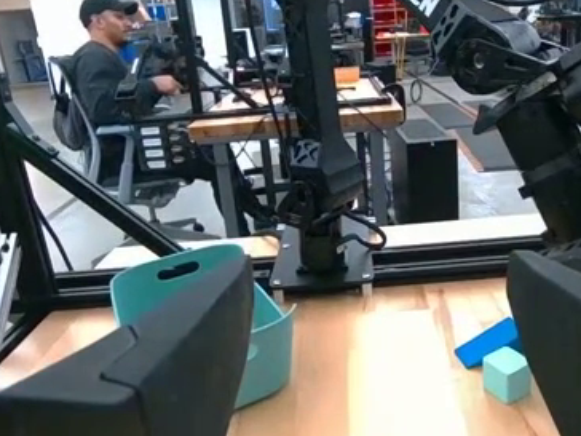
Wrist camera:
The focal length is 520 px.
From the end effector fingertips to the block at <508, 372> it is 364 millimetres.
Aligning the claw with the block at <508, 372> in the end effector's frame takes 126 millimetres to the right and 236 millimetres down.
